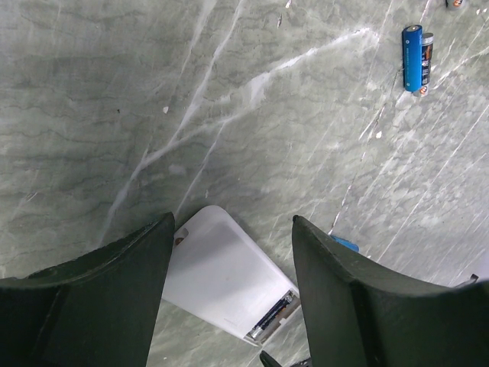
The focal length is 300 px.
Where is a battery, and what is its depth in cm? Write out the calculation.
Position in the image: (411, 34)
Opposite edges: (412, 25), (412, 91)
Apparent size = 91 − 25 = 66 px
True size ≈ 4.3 cm
Depth = focal length × true size / apparent size = 300 × 4.3 / 66 = 19.5 cm
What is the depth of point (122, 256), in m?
0.091
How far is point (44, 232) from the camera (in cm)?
12.2
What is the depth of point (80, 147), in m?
0.116
